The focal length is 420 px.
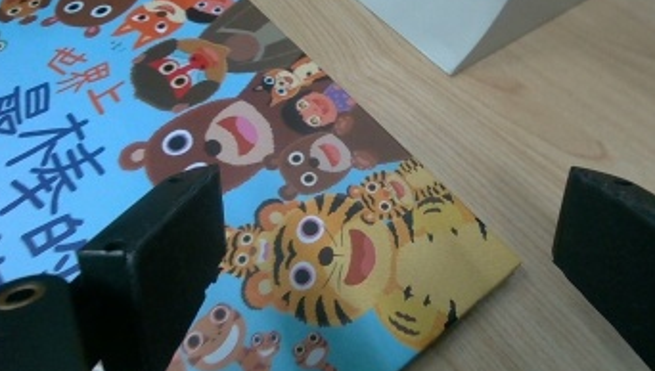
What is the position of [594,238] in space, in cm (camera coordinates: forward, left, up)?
(8.3, -5.5, -1.1)

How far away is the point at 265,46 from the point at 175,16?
2.03 inches

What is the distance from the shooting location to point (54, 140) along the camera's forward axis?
16.3 cm

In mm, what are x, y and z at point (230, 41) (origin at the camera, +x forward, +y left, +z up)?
(185, 43, 64)

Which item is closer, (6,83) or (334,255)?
(334,255)

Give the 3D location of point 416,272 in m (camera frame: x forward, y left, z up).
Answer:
(0.124, -0.027, -0.026)

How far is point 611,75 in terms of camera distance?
0.168m

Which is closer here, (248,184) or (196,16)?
(248,184)

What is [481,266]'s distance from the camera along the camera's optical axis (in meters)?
0.123

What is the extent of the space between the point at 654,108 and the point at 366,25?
127 millimetres

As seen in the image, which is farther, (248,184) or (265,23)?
(265,23)

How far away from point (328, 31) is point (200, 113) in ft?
0.247

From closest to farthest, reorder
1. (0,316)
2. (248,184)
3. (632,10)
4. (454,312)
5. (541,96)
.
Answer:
(0,316) < (454,312) < (248,184) < (541,96) < (632,10)

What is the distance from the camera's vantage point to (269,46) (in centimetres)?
18.1

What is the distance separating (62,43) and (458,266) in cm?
19.7

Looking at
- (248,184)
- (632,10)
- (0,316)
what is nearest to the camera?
(0,316)

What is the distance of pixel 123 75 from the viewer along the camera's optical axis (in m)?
0.178

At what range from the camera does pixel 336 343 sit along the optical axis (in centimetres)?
11.6

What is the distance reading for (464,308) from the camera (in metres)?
0.118

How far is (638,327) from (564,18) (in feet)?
0.545

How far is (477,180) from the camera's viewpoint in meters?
0.148

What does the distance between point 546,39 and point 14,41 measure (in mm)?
246

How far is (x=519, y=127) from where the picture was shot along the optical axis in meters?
0.159
